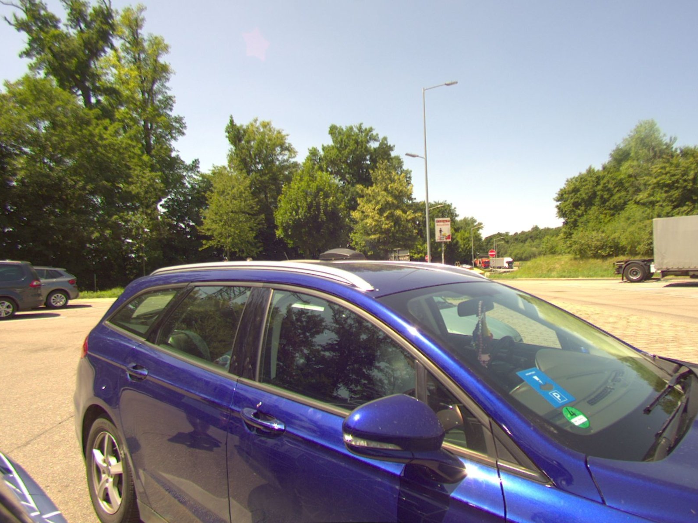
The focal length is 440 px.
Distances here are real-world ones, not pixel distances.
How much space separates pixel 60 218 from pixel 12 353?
988 inches

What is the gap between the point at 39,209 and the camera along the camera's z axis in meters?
25.9

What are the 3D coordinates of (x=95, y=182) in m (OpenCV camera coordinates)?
(-17.36, -5.26, 30.39)

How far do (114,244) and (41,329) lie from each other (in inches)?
730

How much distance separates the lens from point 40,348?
837 centimetres

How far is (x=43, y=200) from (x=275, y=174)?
25.2 meters

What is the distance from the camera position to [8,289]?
42.8 feet

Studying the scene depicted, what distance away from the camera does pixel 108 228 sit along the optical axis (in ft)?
94.8

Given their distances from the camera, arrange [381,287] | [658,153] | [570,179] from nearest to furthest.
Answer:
[381,287], [658,153], [570,179]

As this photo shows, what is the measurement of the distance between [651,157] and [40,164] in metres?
51.0

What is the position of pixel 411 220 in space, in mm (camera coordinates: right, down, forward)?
(3568, -2280, 24741)

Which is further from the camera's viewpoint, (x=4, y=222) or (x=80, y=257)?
(x=80, y=257)

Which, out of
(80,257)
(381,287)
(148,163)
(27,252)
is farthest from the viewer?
(148,163)

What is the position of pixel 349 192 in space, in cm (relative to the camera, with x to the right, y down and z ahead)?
(15, -1064, 6916)

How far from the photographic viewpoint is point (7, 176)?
27249mm

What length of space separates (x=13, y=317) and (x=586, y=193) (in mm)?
48196

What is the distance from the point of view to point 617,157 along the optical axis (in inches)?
1875

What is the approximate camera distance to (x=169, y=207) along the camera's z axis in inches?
1612

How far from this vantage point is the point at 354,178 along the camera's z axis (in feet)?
235

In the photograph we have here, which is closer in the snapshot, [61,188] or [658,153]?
[61,188]

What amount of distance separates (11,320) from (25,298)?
2.27 ft

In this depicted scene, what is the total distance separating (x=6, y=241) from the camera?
25025 mm

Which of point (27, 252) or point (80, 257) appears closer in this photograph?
point (27, 252)
